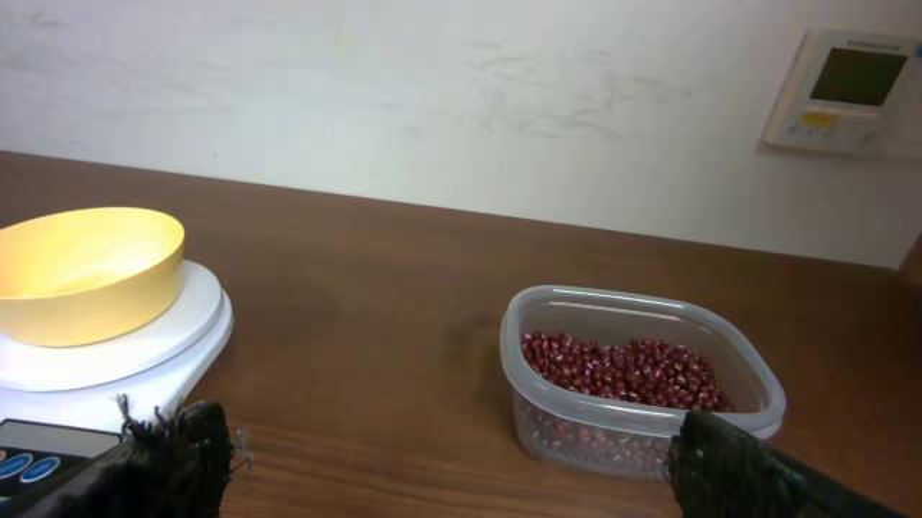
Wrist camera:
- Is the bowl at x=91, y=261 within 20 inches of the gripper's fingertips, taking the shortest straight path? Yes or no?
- Yes.
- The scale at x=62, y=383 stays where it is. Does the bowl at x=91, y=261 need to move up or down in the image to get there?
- Down.
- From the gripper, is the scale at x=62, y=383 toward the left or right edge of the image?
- Left.
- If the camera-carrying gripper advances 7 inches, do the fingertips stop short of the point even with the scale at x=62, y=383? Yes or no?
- No.
